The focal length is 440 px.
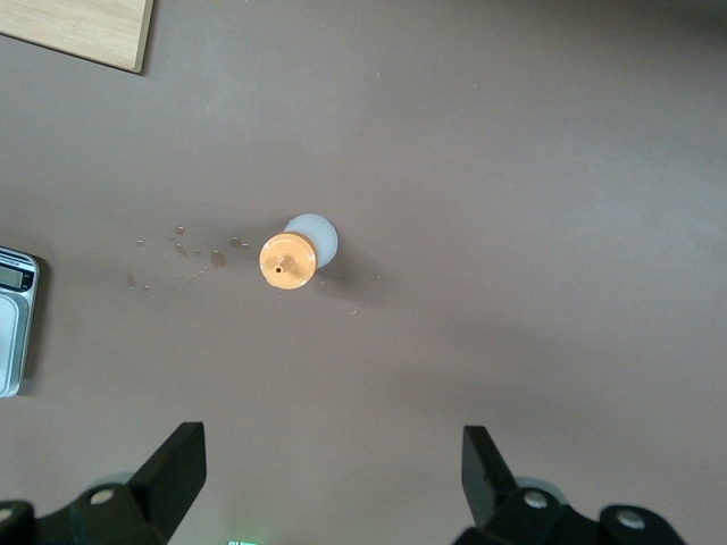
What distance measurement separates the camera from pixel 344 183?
21.91 inches

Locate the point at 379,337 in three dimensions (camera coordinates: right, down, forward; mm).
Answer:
(18, 85, 595)

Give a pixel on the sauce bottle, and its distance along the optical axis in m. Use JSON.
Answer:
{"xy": [299, 256], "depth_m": 0.409}

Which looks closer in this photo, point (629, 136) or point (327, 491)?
point (629, 136)

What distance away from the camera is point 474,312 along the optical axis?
58.7 cm

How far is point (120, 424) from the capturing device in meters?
0.62

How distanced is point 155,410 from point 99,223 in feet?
0.88

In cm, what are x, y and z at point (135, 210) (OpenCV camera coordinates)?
(-29.9, -8.3, 56.6)

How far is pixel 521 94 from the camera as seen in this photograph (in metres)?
0.53

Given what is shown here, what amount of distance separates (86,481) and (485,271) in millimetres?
651

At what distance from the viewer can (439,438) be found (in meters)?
0.62

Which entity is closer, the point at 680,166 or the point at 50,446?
the point at 680,166

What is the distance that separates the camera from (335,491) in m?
0.64

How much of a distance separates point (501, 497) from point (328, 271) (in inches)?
18.81

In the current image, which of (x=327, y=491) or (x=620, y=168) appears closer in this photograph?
(x=620, y=168)

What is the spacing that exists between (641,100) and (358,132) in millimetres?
349

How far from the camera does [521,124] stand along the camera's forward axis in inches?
21.29

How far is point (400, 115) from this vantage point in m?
0.54
